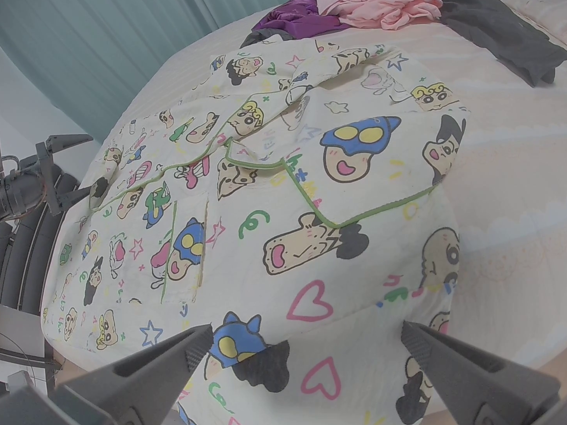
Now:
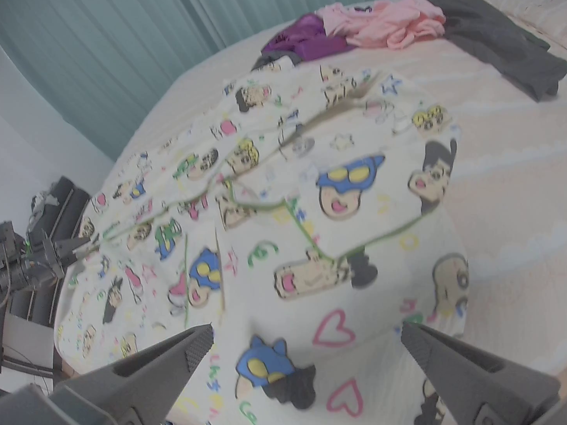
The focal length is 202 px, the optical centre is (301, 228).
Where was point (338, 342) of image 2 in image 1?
[314, 317]
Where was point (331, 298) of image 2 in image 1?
[312, 269]
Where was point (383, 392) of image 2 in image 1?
[363, 374]
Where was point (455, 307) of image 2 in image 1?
[444, 283]
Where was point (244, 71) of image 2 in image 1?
[235, 48]
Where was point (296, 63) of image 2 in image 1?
[286, 40]
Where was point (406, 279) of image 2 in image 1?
[389, 250]
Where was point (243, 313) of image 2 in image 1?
[216, 285]
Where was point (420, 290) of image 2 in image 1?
[405, 261]
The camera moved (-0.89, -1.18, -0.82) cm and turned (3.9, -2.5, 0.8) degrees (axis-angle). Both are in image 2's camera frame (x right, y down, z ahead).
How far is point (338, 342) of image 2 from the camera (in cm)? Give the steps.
Same point in image 1: (314, 317)
Lens distortion: too large to triangulate
Depth by eye ≈ 10.0 cm
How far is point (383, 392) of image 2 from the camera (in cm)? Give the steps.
Same point in image 1: (363, 374)
Lens distortion: too large to triangulate
Depth by eye ≈ 8.2 cm
